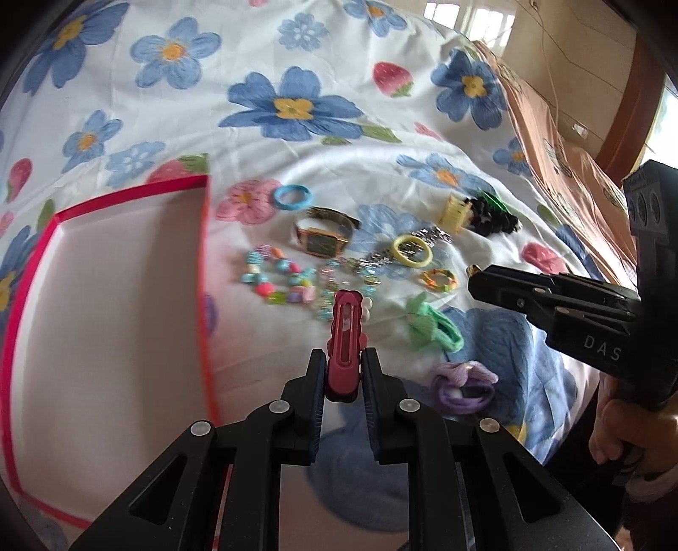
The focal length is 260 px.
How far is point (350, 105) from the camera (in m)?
0.463
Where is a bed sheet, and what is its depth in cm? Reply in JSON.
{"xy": [370, 106], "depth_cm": 48.6}
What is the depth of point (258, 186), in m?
0.273
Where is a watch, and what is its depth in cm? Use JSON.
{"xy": [323, 243], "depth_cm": 22.5}
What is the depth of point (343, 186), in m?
0.293
